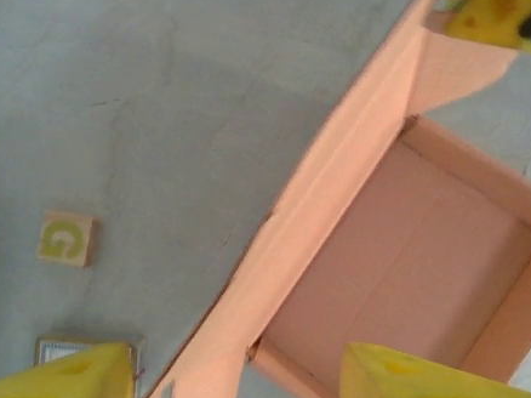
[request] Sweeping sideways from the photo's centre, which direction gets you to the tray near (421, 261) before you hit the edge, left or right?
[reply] Right.
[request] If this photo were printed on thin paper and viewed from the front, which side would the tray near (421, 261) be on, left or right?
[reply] Right.
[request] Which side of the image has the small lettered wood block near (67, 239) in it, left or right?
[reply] Left.
